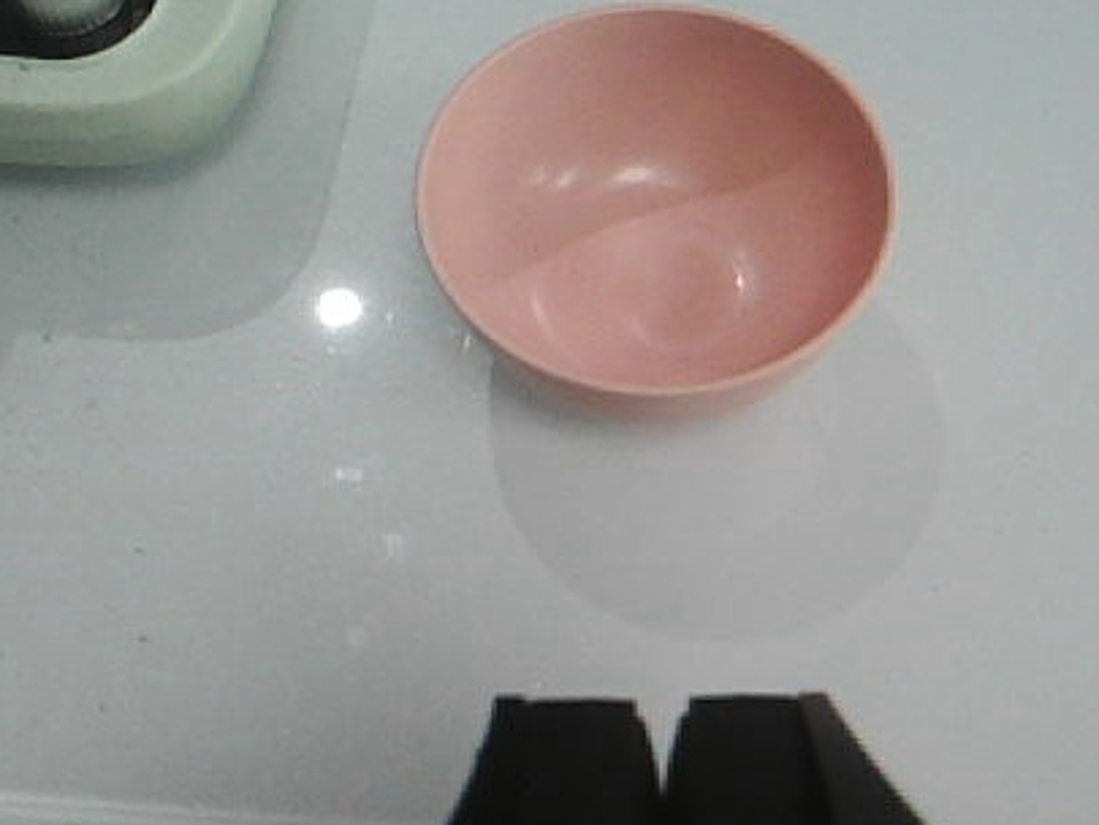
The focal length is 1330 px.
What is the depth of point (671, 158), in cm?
41.6
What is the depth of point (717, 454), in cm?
40.3
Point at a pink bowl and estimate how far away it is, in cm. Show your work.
Location: (655, 191)
Edge pixels: (419, 204), (891, 204)
Apparent size = 891 - 419 = 472 px
Real size ≈ 13.4 cm
Distance from the camera = focal length × real size / apparent size = 1330 × 13.4 / 472 = 37.8 cm
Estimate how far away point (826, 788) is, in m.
0.096
